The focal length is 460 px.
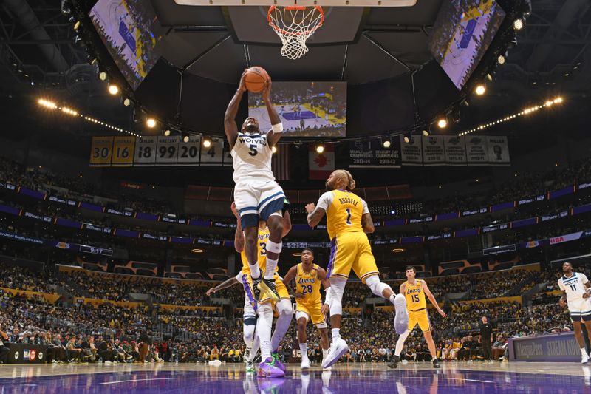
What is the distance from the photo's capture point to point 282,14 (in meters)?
13.3

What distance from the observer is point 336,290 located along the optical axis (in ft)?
18.5

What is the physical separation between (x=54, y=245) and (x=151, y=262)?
31.1ft

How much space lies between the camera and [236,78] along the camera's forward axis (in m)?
17.2

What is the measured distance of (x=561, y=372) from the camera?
5.50 metres

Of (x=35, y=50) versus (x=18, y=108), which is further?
(x=18, y=108)

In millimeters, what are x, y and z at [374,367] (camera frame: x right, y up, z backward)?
(1613, -3498, -9414)

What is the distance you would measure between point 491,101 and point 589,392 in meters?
32.6

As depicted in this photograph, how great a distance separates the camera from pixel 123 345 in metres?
19.0

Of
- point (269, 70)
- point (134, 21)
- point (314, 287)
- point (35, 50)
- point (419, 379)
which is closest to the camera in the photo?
point (419, 379)

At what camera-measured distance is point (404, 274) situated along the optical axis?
126 feet

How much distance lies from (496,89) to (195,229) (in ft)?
87.3

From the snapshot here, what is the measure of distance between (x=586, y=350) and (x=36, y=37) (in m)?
27.4

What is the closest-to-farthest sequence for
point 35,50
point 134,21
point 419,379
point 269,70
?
point 419,379, point 134,21, point 269,70, point 35,50

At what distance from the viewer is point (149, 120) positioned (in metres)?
15.6

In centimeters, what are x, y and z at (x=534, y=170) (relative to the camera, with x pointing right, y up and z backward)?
(1971, 219, -3788)

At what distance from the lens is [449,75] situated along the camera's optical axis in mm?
14594

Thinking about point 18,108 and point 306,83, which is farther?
point 18,108

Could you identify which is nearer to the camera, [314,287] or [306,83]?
[314,287]

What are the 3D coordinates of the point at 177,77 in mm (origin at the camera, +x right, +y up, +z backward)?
(-4206, 4245, -16391)

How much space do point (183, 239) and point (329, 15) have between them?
27439 millimetres

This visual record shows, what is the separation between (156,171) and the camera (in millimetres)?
40500

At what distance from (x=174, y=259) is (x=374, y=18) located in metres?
32.3
